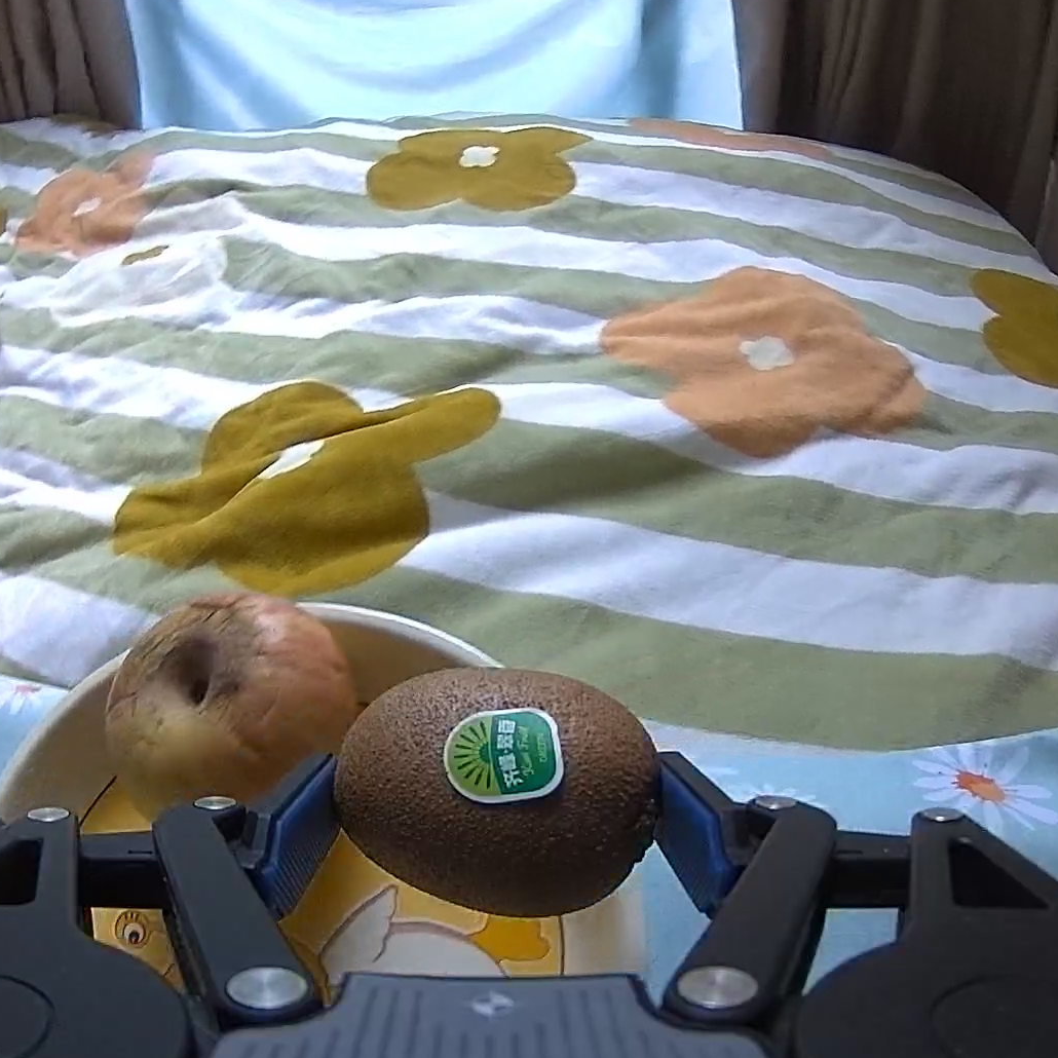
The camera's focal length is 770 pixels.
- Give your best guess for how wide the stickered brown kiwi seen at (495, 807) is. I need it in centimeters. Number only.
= 5.3
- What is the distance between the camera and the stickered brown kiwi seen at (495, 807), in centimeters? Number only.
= 11.4
